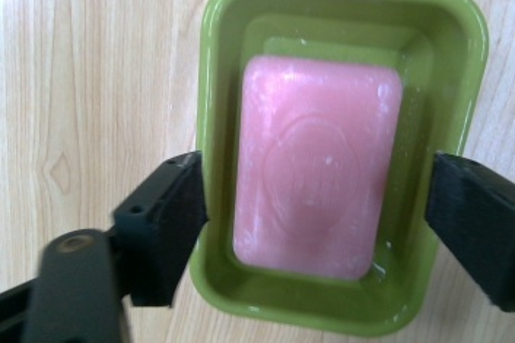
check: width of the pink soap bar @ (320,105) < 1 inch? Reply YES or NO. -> NO
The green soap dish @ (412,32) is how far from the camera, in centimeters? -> It's 11.7 centimeters away.
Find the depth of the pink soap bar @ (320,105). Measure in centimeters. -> Roughly 10.7 centimeters from the viewpoint.
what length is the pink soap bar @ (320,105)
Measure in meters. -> I'd guess 0.077 meters.
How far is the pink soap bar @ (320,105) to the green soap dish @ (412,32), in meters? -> Close to 0.047 meters.
